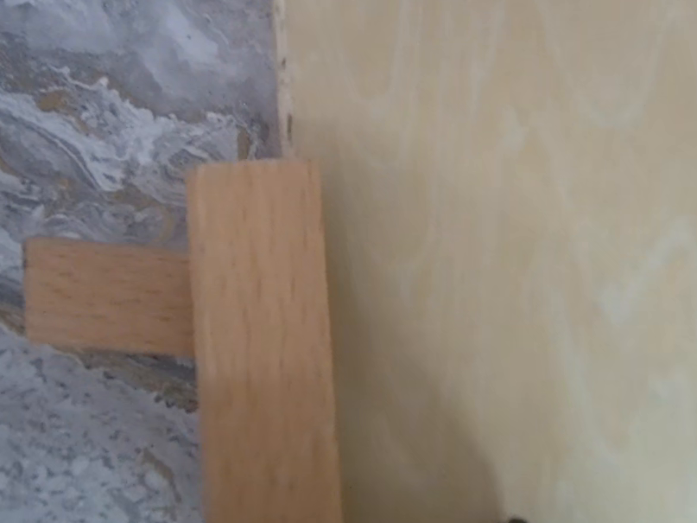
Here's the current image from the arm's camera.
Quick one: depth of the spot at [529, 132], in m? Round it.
0.11
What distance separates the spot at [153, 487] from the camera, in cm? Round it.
14
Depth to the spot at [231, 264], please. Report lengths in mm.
92
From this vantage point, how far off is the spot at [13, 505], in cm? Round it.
13
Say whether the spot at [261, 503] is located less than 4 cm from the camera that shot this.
no
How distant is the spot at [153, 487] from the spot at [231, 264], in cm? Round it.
7
